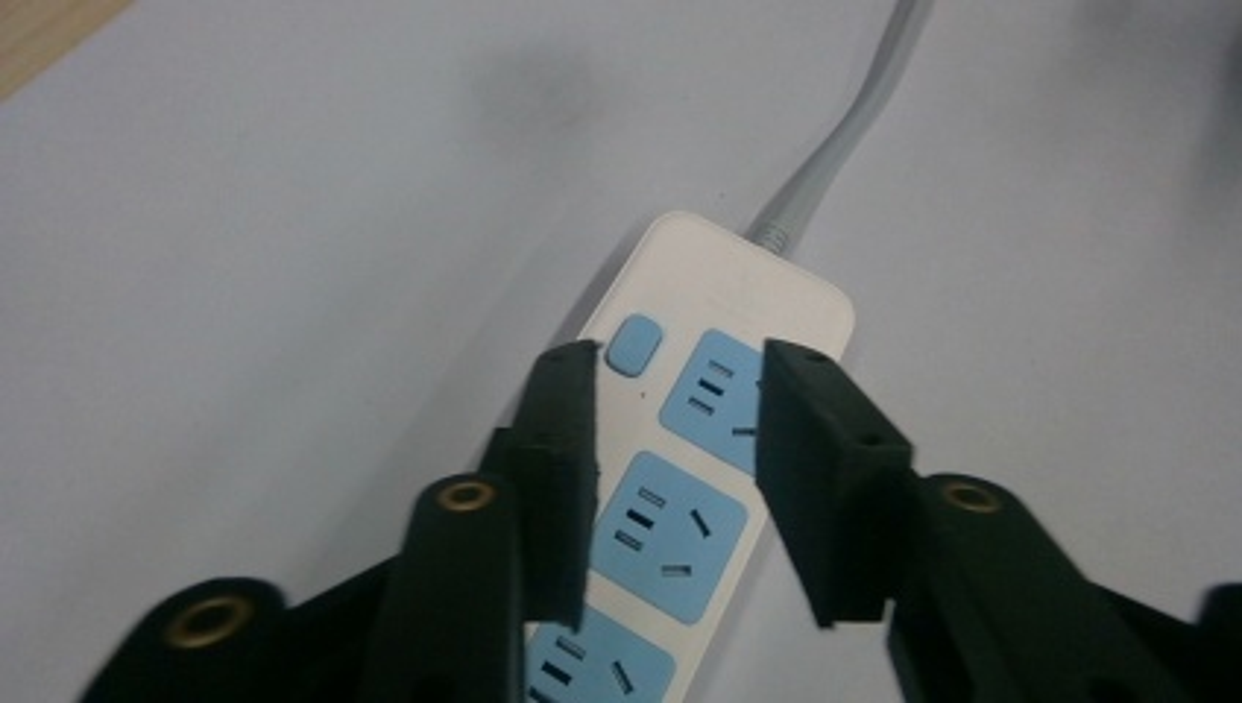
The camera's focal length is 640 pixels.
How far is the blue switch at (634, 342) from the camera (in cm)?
19.6
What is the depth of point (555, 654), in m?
0.158
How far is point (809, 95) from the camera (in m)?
0.263
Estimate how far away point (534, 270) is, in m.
0.228
